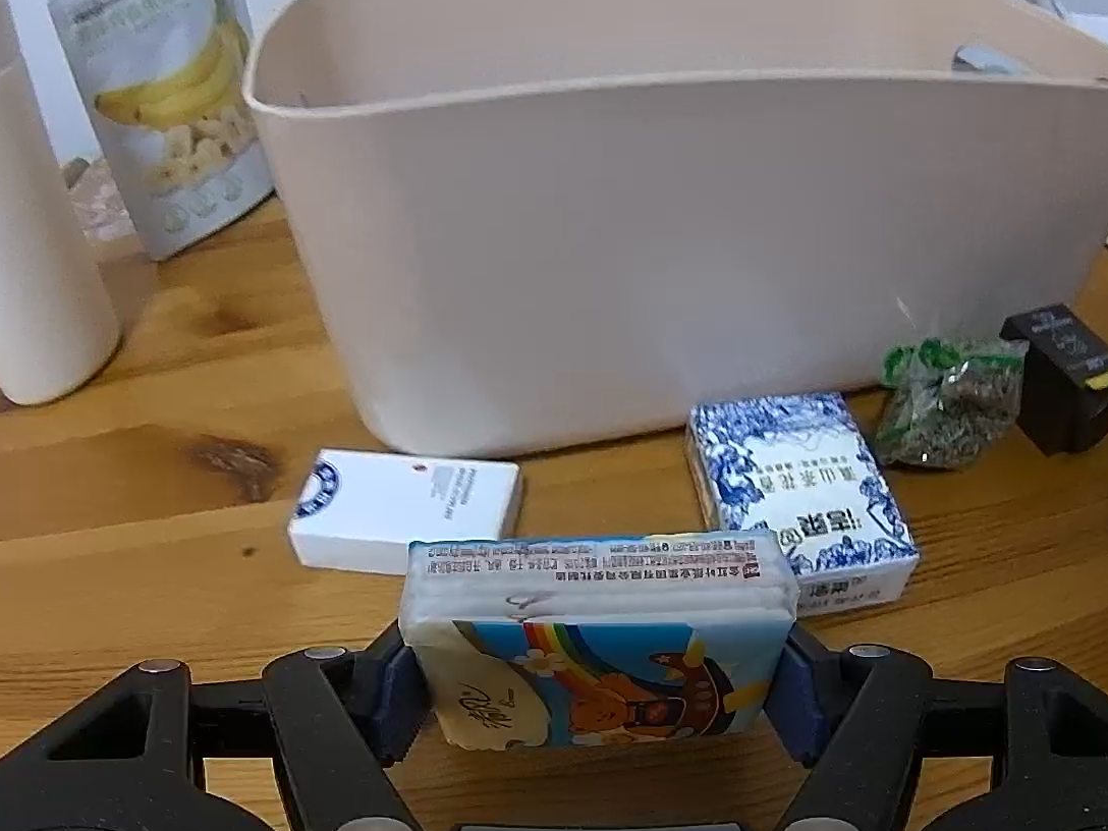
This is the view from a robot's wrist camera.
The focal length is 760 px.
In a per-half count of items, which half's total, left or right, does the blue-patterned pack at (790, 467) not add to? Return JSON. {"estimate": "left"}
In a depth map from this camera where larger values mean farther, would the blue-patterned pack at (790, 467) have a larger value than the rainbow tissue pack at (654, 638)? Return JSON. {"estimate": "yes"}
If only the left half of the picture were kept, would the blue-patterned pack at (790, 467) be cropped out? Return JSON. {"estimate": "yes"}
